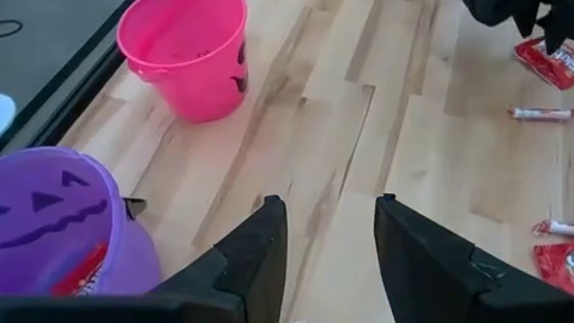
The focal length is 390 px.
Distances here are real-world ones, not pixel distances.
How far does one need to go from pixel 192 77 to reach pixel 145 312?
0.398 meters

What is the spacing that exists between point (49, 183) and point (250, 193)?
19.3 cm

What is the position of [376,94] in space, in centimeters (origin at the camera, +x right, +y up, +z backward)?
(11.5, 8.6, -49.6)

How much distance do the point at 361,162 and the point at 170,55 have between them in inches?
11.15

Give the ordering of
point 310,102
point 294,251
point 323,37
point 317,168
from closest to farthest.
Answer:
point 294,251, point 317,168, point 310,102, point 323,37

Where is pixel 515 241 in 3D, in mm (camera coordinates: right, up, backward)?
(225, -78, -384)

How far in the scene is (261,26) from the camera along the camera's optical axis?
0.583 metres

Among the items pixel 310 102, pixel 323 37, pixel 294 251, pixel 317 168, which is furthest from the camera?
pixel 323 37

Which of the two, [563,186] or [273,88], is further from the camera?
[273,88]

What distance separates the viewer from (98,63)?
54.9 cm

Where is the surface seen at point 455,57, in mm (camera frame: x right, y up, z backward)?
(227, 140, -516)

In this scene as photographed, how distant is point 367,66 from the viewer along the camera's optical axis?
522 mm

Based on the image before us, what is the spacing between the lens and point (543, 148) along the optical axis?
0.432 m

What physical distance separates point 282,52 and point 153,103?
18.8 cm

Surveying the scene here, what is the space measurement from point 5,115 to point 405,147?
5.998 feet

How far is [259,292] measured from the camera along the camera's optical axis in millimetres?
68

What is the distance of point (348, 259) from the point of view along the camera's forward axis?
15.38 inches

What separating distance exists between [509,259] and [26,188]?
0.452 metres

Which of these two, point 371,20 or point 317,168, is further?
point 371,20

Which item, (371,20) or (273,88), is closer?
(273,88)

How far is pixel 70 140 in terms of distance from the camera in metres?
0.503

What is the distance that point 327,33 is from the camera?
1.844 ft

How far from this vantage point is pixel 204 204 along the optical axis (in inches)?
17.24
